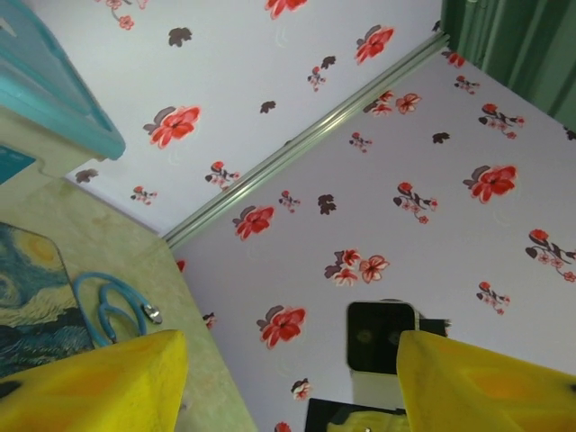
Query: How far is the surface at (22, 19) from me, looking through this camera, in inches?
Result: 15.3 inches
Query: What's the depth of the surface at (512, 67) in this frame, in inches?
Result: 39.0 inches
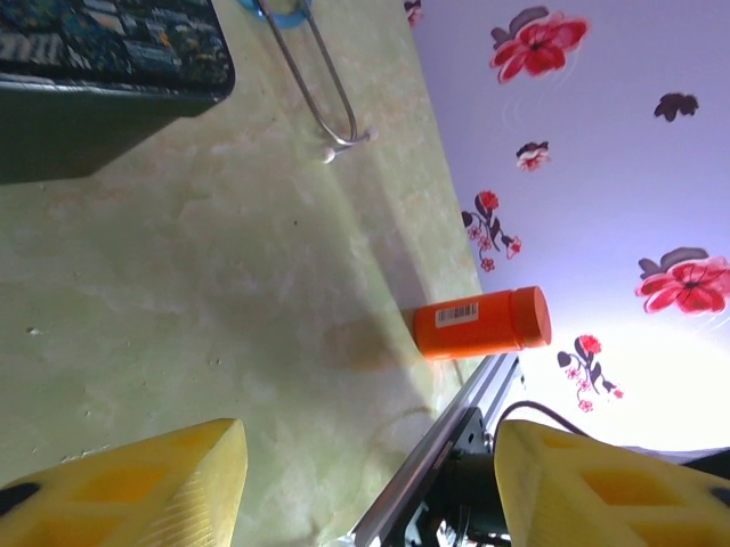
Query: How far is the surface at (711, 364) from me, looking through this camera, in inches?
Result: 22.0 inches
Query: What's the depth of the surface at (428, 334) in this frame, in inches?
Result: 15.7 inches
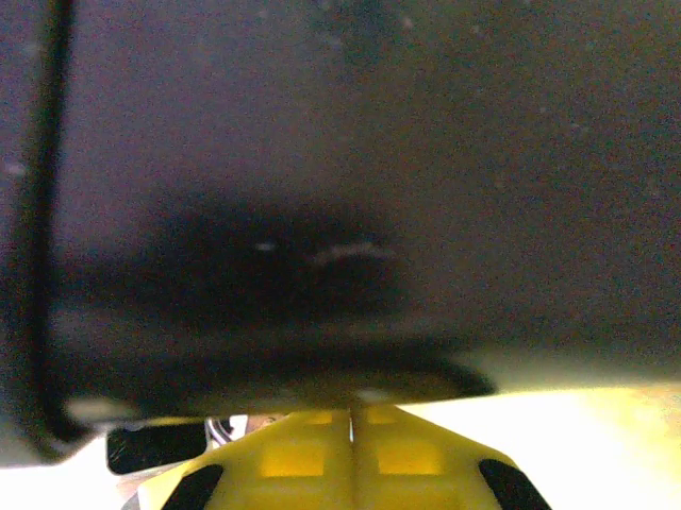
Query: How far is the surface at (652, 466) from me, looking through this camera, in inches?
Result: 3.1 inches
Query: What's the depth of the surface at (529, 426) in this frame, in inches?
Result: 4.4 inches
